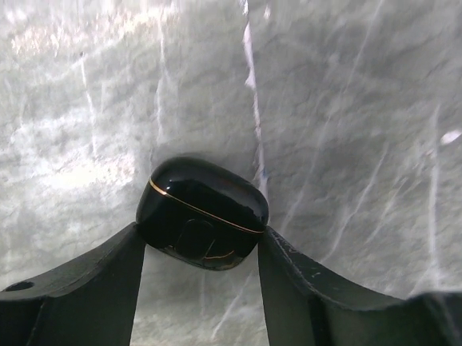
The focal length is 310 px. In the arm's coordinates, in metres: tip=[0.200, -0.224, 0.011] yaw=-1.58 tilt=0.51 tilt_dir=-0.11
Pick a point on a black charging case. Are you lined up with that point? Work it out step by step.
Black charging case: pixel (203, 215)
Going straight down, the gripper lands at: (203, 230)
Error right in the picture ≈ 0.001 m
Error up in the picture ≈ 0.016 m
Picture right, in the arm's axes = (cos(yaw), sin(yaw)) = (cos(-1.58), sin(-1.58)) = (-0.009, -1.000)
Picture up, in the arm's axes = (-sin(yaw), cos(yaw)) = (1.000, -0.009)
Move = error right * picture right + error up * picture up = 0.001 * (-0.009, -1.000) + 0.016 * (1.000, -0.009) = (0.016, -0.001) m
Goal = tip + move = (0.200, -0.224) + (0.016, -0.001) = (0.216, -0.225) m
Distance to move = sqrt(0.016^2 + (-0.001)^2) = 0.016 m
Lined up (within 0.02 m)? 0.016 < 0.02, so yes
